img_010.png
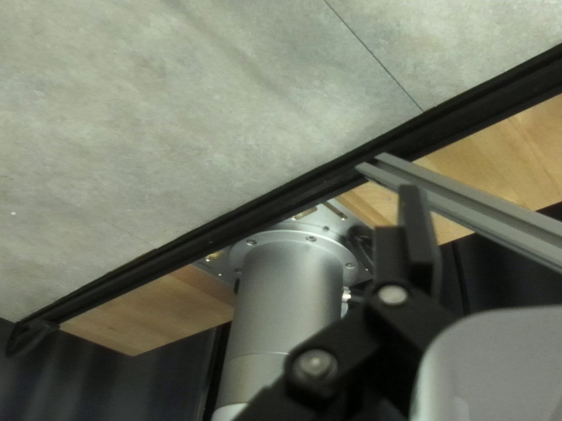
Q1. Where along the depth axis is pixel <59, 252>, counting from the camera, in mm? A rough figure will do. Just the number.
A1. 533

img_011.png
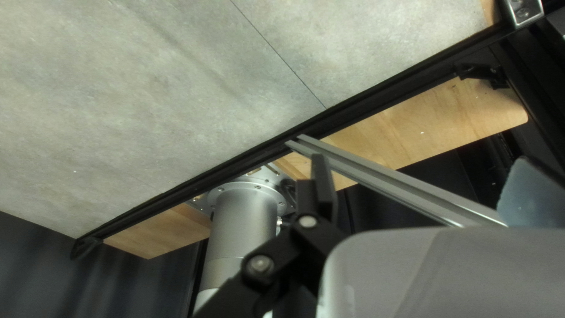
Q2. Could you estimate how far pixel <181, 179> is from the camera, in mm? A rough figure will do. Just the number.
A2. 455

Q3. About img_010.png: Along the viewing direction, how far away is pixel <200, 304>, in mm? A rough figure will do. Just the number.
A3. 584

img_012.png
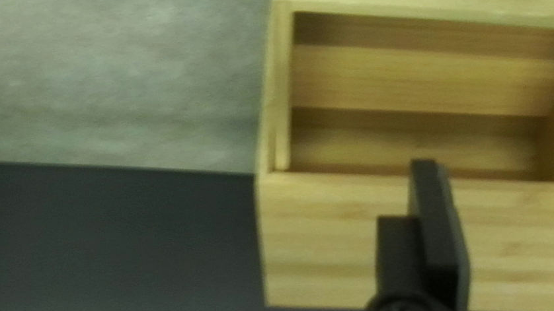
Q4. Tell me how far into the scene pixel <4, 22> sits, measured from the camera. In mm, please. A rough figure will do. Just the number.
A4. 504

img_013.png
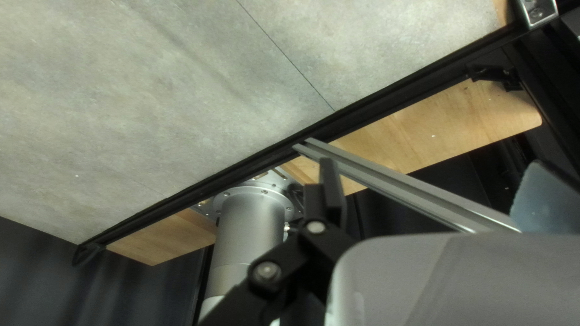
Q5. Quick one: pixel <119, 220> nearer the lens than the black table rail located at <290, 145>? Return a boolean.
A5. false

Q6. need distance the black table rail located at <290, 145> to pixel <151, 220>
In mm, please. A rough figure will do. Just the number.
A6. 284

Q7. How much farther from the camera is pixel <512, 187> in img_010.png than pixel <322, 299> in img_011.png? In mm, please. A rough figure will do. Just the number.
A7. 311

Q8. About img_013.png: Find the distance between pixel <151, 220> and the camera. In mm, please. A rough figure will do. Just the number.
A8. 511

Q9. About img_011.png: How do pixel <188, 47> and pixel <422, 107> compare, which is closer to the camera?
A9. pixel <188, 47>

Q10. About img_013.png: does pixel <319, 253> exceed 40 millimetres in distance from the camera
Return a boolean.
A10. true

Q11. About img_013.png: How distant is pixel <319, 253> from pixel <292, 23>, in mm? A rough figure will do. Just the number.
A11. 232

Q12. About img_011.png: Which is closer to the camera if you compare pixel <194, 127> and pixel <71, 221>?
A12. pixel <194, 127>

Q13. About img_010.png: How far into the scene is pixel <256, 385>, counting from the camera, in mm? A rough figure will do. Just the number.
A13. 100

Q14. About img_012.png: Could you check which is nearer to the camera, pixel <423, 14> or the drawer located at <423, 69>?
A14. pixel <423, 14>

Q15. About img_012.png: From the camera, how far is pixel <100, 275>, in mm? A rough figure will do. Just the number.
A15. 671

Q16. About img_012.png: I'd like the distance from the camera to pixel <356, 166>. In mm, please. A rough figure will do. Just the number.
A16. 386

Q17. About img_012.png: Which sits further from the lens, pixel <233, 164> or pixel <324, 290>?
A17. pixel <233, 164>

